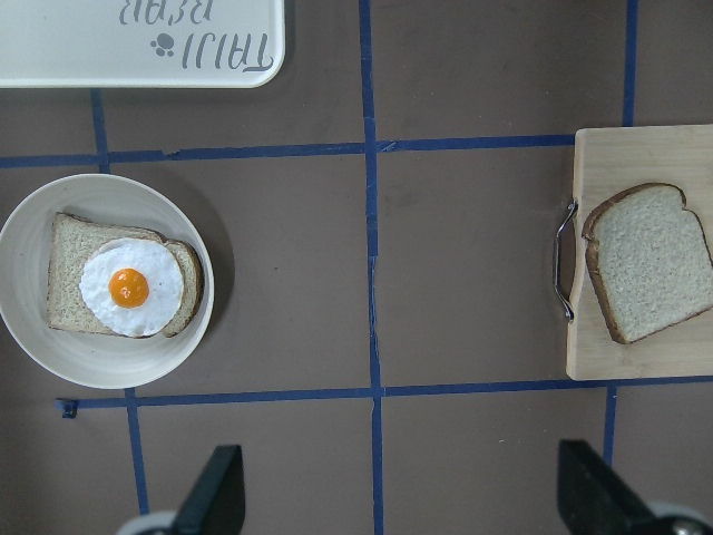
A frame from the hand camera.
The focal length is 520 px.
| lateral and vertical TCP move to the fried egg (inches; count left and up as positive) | [+8.6, +0.8] |
